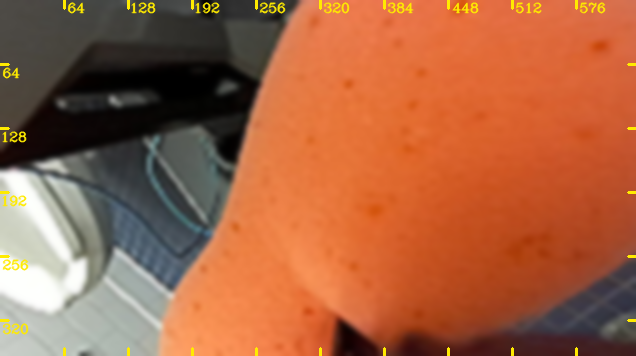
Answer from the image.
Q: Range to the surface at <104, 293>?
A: 1045 millimeters
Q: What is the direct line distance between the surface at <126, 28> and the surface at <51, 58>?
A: 48 millimeters
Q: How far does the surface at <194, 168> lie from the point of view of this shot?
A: 523 millimeters
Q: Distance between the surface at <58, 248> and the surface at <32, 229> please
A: 125 millimeters
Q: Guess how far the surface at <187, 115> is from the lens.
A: 233 millimeters
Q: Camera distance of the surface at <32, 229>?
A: 637 millimeters
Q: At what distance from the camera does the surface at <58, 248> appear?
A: 570 millimeters
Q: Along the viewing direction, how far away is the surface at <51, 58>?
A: 156 millimeters
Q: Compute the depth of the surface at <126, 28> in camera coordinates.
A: 190 millimeters
